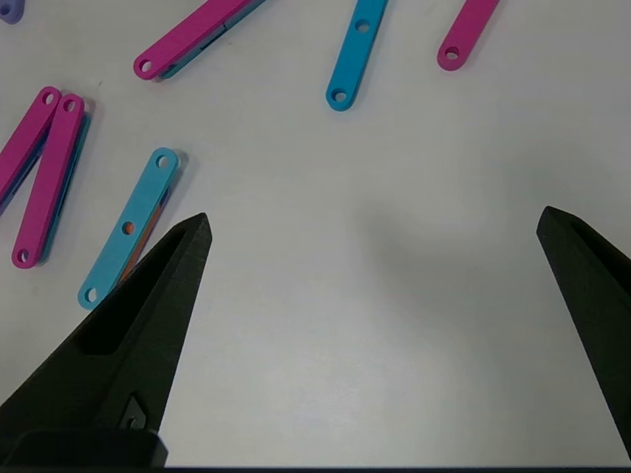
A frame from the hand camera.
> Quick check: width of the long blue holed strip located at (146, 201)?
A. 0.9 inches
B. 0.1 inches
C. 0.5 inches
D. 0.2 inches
A
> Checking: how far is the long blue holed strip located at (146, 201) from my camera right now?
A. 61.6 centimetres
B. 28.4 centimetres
B
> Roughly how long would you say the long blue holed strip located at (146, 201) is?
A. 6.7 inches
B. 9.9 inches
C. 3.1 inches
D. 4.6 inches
D
